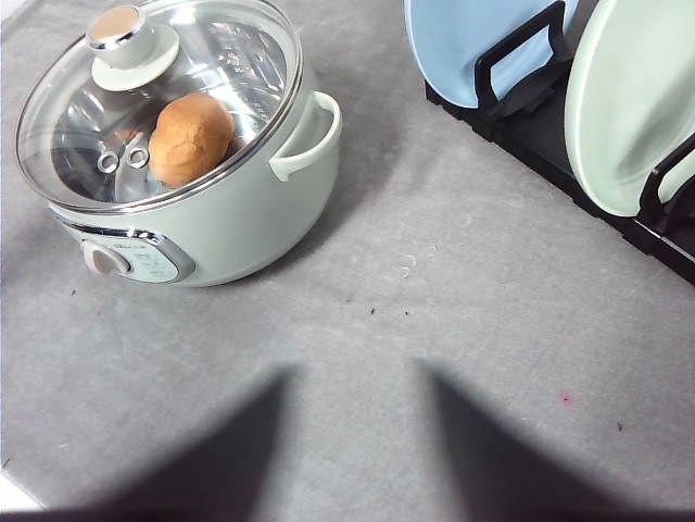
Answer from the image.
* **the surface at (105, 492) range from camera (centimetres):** 38.5
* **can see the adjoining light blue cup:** no
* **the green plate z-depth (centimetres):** 37.0
